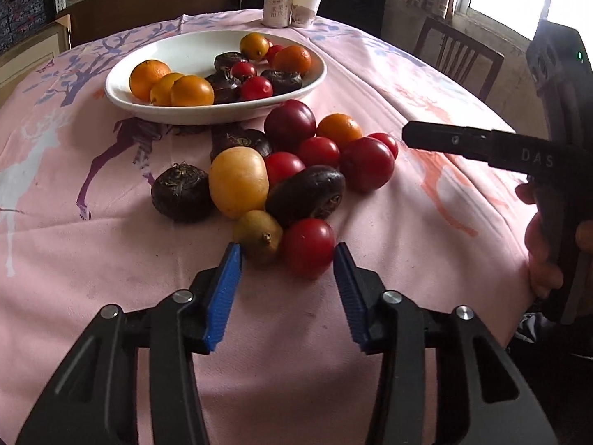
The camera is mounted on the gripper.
**Lowering the maximum range of a depth filter until one of the paper cup or the red tomato located at (307, 247) is dropped, which goes first?**
The paper cup

**To touch the small olive fruit located at (257, 235), would the camera have to travel farther than the paper cup is from it?**
No

